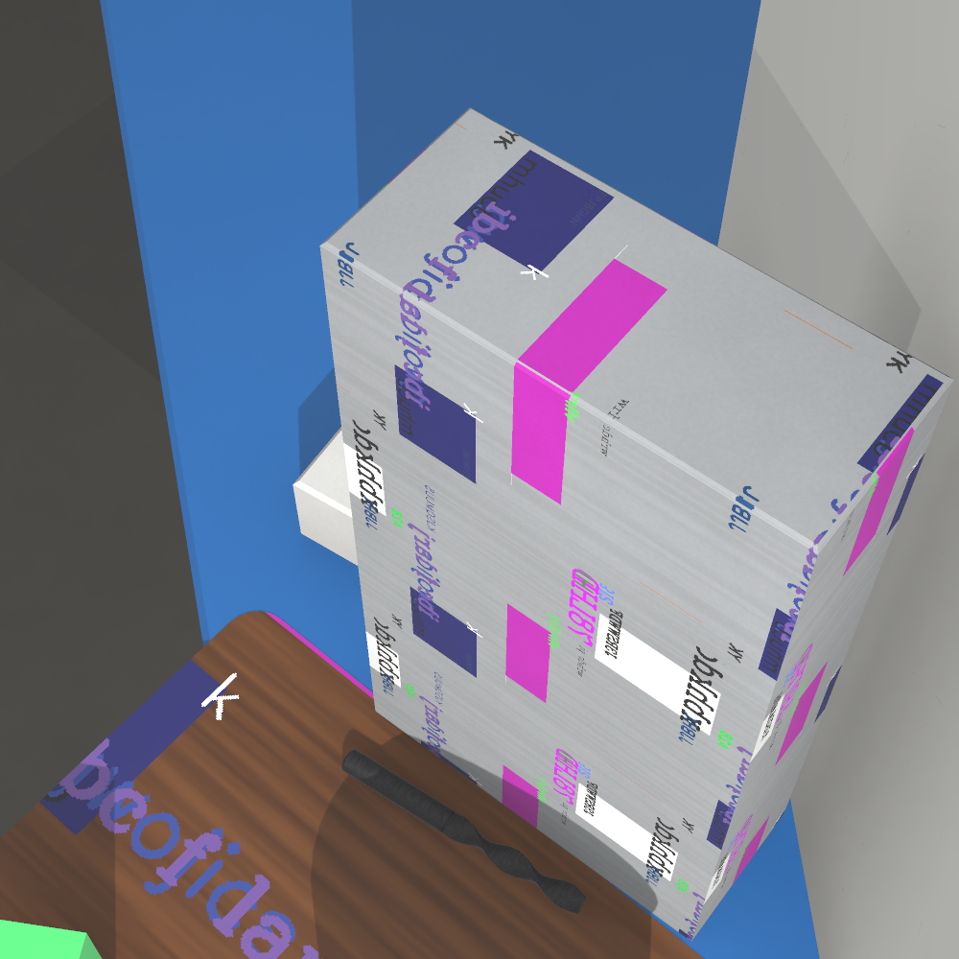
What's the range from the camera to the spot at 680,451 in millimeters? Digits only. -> 252
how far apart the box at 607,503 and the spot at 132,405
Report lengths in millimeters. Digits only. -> 1099
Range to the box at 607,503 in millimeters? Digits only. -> 273
